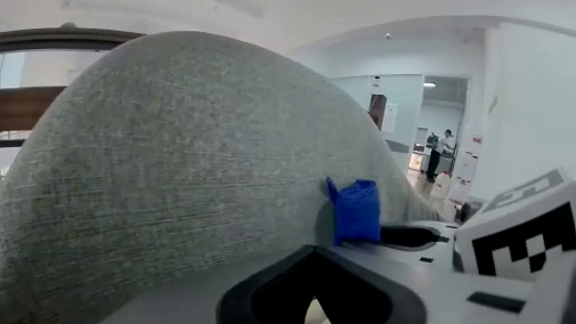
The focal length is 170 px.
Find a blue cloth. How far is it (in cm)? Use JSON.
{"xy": [357, 201], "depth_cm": 14.9}
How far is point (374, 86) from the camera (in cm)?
174.5
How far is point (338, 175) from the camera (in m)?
0.165
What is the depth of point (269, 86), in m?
0.124
